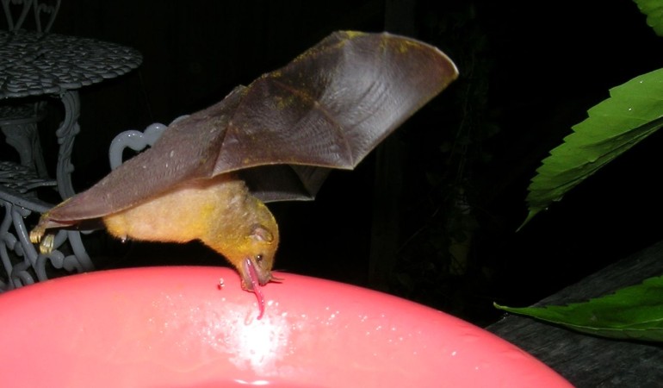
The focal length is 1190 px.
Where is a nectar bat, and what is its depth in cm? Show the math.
Position in the image: (261, 148)
Edges: (40, 248), (440, 52)
Span in the image = sqrt((440 - 40)**2 + (248 - 52)**2) = 445 px
Real span ~ 17.5 cm
Depth = focal length * real span / span in the image = 1190 * 17.5 / 445 = 46.8 cm
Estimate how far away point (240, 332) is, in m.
0.50
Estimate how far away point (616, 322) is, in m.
0.36
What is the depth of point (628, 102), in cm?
35.1
